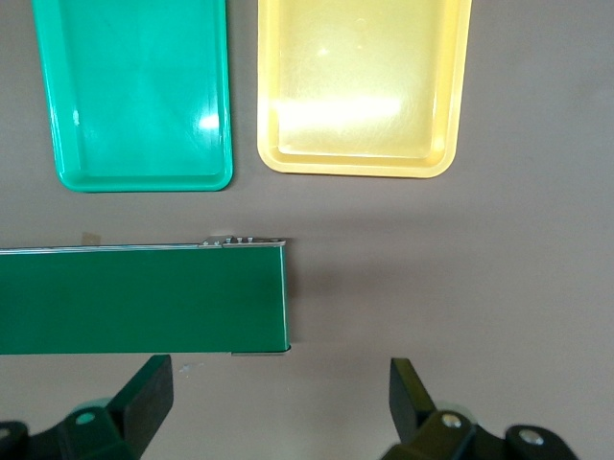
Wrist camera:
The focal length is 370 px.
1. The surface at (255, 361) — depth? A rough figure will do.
23 inches
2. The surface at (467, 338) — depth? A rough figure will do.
23 inches
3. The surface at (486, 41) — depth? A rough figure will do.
19 inches
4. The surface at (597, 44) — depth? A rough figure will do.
19 inches
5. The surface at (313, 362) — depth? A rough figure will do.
23 inches
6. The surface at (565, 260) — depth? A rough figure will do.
21 inches
